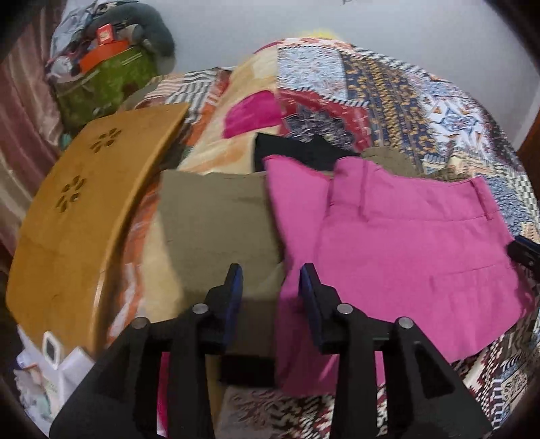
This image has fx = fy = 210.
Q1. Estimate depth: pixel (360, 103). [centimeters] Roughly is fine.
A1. ~29 centimeters

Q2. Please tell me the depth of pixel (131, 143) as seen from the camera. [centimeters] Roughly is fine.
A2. ~29 centimeters

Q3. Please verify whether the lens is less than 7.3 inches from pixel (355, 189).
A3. yes

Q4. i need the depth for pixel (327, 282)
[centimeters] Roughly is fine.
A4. ~12 centimeters

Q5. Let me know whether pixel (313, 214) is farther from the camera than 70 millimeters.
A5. yes

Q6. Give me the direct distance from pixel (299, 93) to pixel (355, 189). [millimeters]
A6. ~200 millimeters

